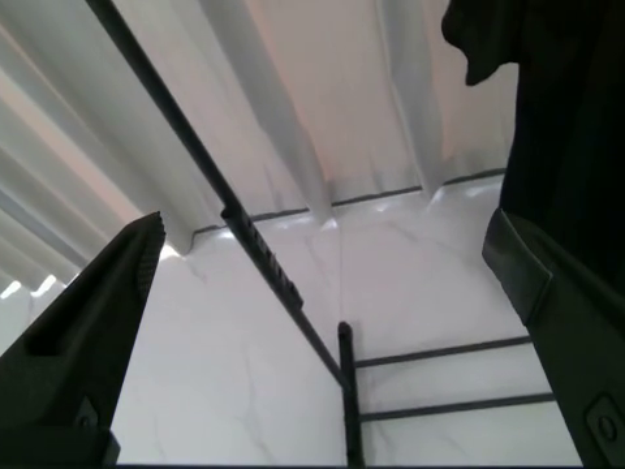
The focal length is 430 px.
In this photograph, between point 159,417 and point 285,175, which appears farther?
point 285,175

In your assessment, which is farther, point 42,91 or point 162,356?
point 162,356

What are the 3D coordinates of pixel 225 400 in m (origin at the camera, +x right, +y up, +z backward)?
(-0.258, -0.495, -1.232)

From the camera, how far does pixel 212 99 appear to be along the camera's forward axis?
1261 millimetres

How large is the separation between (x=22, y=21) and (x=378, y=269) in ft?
3.970

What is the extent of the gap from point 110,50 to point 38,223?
0.723 meters

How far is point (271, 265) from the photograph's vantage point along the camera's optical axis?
27.37 inches

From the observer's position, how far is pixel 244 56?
1158 millimetres

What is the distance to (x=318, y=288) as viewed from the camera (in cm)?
139.0

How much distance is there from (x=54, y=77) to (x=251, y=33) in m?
0.570

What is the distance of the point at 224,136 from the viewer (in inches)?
53.83

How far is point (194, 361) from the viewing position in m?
1.344

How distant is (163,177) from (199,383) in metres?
0.723

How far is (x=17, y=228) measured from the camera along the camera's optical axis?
4.947 ft

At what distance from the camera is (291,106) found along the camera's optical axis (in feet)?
4.260

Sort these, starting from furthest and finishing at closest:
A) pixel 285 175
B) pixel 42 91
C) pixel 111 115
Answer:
pixel 285 175 → pixel 111 115 → pixel 42 91

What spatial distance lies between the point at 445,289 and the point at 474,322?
4.98 inches

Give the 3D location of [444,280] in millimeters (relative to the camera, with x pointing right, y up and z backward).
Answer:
(393, -139, -1273)

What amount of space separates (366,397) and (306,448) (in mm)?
203

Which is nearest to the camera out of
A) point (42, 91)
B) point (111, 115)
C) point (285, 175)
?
point (42, 91)

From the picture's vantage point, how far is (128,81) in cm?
120.3

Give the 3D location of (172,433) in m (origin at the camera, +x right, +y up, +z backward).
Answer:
(-0.414, -0.587, -1.211)
